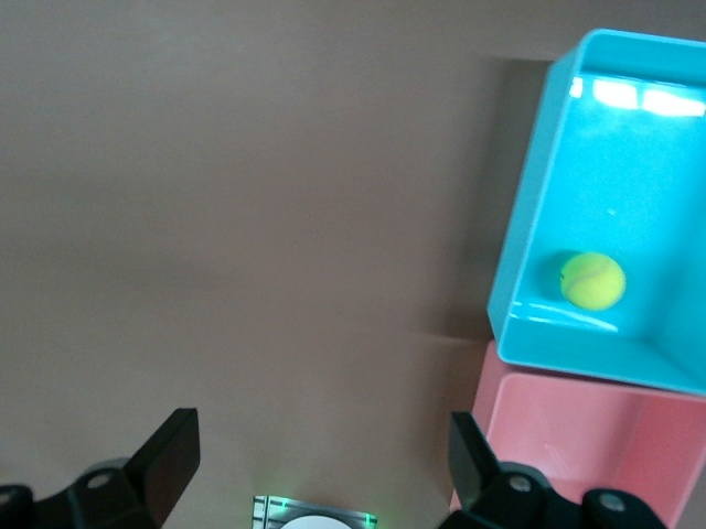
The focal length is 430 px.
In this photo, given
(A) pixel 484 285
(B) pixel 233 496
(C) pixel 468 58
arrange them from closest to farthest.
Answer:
1. (C) pixel 468 58
2. (A) pixel 484 285
3. (B) pixel 233 496

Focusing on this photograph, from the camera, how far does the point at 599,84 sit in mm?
450

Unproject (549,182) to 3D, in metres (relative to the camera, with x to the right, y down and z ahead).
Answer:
(0.221, -0.095, 0.483)

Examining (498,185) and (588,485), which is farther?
(588,485)

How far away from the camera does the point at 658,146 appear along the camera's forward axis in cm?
46.2

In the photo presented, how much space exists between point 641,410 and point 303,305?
0.465m

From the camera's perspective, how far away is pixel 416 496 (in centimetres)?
62.6

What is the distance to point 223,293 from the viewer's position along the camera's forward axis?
1.820 feet

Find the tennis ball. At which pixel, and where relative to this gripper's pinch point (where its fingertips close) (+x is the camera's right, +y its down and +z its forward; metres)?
(594,280), offset (0.272, -0.044, 0.301)

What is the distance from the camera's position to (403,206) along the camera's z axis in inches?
19.85

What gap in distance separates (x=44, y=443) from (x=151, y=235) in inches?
15.76

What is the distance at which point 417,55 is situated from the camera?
455mm

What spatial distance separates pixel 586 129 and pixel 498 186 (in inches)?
4.32

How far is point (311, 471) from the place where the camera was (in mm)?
627

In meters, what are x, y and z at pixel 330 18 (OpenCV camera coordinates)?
(-0.027, -0.264, 0.451)

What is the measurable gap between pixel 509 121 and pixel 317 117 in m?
0.213

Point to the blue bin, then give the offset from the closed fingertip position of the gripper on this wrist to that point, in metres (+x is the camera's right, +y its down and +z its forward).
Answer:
(528, 219), offset (0.185, -0.106, 0.264)

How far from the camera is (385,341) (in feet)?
1.826

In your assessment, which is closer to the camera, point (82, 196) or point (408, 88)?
point (408, 88)
